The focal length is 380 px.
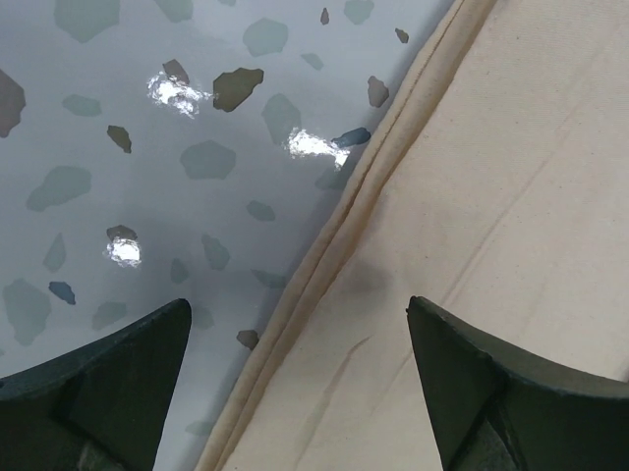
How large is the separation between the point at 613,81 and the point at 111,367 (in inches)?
8.37

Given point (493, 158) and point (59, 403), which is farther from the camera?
point (493, 158)

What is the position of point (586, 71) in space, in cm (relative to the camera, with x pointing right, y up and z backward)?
(11.1, 7.0, -15.8)

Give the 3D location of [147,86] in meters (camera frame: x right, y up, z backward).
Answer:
(-0.059, 0.052, -0.130)

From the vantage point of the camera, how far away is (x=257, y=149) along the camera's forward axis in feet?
0.468

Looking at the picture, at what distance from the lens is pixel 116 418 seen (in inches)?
3.58

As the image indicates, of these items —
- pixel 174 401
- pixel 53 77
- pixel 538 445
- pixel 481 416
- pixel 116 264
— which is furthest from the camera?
pixel 174 401

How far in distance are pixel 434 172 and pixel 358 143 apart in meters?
0.035

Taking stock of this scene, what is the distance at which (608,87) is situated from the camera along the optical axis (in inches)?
6.40

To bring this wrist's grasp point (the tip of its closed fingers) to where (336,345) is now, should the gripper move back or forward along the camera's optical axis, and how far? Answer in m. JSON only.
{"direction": "forward", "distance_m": 0.025}

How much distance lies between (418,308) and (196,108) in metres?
0.105

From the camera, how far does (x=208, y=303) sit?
0.513 feet

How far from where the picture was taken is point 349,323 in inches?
6.76

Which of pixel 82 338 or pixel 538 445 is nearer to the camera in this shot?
pixel 538 445

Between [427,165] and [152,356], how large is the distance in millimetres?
122

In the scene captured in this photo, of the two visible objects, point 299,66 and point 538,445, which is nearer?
point 538,445

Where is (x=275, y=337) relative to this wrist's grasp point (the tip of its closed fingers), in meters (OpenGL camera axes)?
(-0.011, -0.018, -0.018)

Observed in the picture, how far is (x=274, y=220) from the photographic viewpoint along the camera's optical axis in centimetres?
15.2

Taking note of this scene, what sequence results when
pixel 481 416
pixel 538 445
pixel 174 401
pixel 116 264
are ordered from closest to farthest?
pixel 538 445 → pixel 481 416 → pixel 116 264 → pixel 174 401

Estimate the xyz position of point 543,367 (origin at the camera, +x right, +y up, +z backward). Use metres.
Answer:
(0.047, -0.027, -0.079)

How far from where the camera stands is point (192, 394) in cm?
16.7

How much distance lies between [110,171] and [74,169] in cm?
1.2

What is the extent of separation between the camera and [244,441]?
7.06 inches

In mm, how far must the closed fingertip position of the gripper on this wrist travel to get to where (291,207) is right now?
37

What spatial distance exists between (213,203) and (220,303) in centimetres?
4.2

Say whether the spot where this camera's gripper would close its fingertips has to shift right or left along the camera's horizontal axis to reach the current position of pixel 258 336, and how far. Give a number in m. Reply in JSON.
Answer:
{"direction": "left", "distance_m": 0.019}

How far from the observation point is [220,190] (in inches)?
5.68
